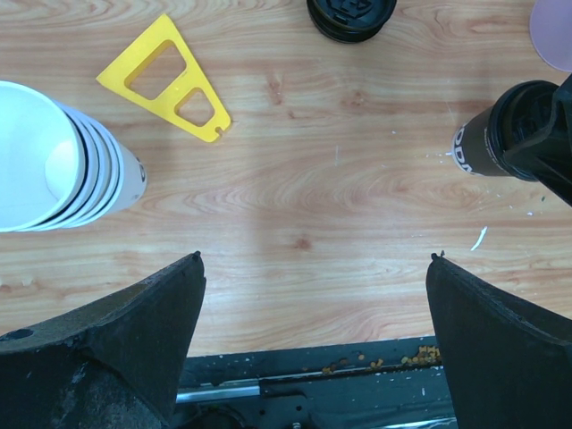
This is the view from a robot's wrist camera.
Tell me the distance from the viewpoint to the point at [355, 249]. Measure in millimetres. It's about 430 millimetres away.
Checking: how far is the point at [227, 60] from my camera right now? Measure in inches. Looks like 16.5 inches.
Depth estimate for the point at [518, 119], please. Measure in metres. Somewhere near 0.312 metres.
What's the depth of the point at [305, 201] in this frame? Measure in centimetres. Around 42.7 centimetres.
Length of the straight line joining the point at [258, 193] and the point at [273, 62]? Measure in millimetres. They're about 144 millimetres apart.
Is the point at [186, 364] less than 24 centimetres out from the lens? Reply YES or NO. NO.
